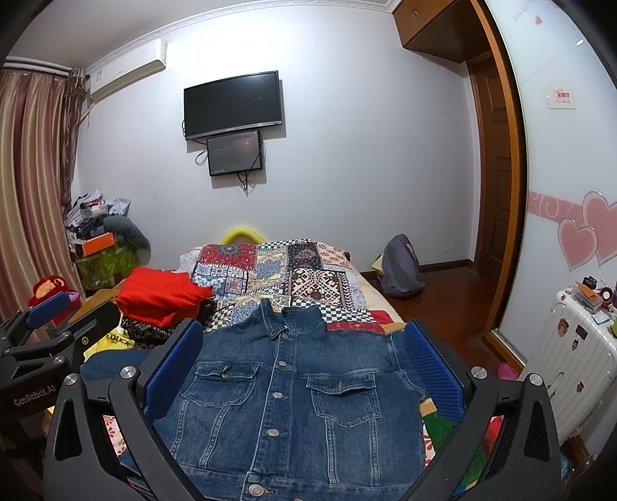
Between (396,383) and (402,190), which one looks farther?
(402,190)

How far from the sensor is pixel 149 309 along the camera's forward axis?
51.9 centimetres

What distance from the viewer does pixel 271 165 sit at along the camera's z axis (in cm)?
161.9

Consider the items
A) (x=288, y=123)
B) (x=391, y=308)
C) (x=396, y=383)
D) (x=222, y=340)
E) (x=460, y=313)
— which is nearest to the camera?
(x=396, y=383)

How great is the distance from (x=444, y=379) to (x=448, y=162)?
214.9cm

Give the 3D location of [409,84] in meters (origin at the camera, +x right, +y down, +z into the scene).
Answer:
(0.883, -1.379, 1.412)

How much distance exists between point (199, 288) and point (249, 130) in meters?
1.236

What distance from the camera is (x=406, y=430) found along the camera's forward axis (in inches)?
10.13

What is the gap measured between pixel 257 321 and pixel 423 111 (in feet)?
6.420

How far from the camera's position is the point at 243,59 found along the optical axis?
51.66 inches

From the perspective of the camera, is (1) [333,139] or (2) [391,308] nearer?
(2) [391,308]

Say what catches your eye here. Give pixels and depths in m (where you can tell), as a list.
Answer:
- blue denim jacket (293, 397): 0.357 m
- patchwork bedspread (277, 270): 0.953 m
- backpack (401, 266): 1.636 m
- white suitcase (574, 347)

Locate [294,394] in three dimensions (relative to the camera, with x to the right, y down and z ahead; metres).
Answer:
(-0.012, 0.244, 0.366)

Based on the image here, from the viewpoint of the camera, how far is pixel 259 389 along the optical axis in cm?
36.6

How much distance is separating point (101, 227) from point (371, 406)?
1901 mm

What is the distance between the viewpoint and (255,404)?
322 mm

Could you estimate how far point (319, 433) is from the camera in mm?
264

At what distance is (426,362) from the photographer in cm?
8.4
